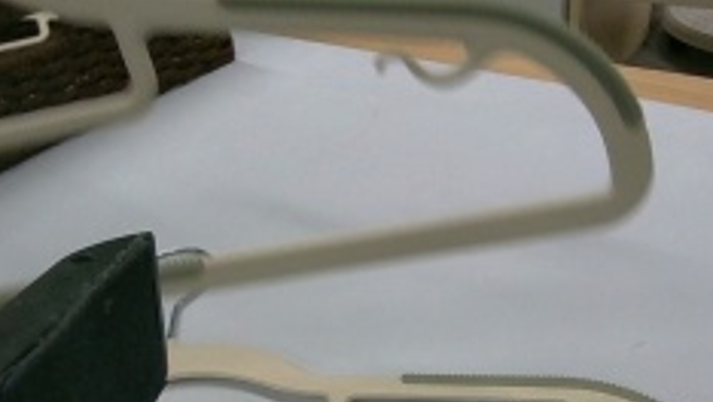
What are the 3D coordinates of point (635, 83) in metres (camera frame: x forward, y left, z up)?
(0.503, -0.216, 0.091)

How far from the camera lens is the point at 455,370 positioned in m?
0.271

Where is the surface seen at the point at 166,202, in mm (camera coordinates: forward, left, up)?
(416, 117, -1)

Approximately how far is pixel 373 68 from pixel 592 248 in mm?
281

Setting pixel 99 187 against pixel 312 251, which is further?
pixel 99 187

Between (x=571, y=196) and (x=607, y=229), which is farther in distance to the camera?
(x=571, y=196)

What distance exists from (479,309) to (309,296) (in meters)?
0.083

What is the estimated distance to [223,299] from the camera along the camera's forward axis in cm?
33.0

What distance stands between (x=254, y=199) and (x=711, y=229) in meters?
0.255

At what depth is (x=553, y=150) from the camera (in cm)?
40.5

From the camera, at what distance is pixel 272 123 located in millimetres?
492

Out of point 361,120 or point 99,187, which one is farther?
point 361,120

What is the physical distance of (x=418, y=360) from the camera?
0.915ft

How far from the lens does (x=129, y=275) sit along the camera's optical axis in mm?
87

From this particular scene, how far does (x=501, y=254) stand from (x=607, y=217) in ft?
0.185

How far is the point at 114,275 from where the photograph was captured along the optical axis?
83 millimetres

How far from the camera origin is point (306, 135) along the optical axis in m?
0.466

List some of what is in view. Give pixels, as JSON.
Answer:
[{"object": "raised hanger", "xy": [50, 4]}]
